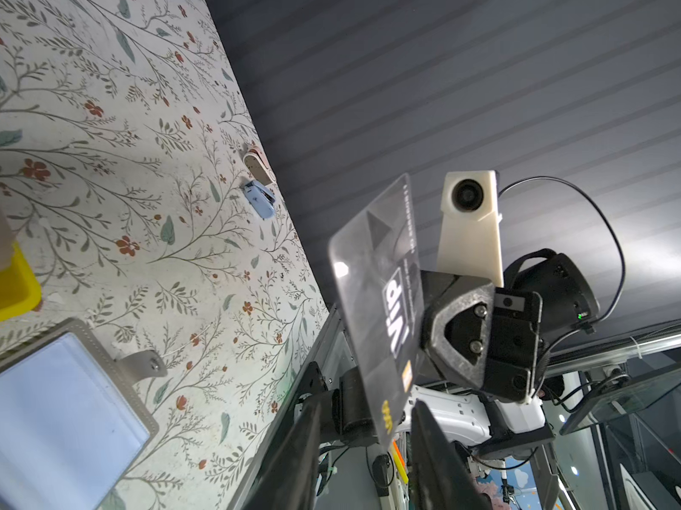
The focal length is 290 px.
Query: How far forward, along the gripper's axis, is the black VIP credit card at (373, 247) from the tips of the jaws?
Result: 14 mm
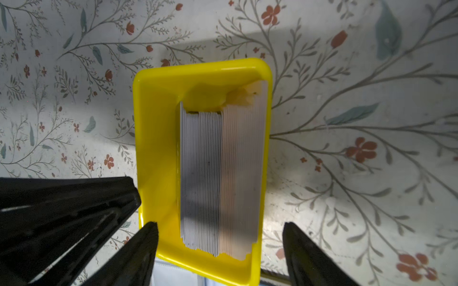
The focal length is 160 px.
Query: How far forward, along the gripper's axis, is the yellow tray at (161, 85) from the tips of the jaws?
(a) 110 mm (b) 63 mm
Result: (b) 63 mm
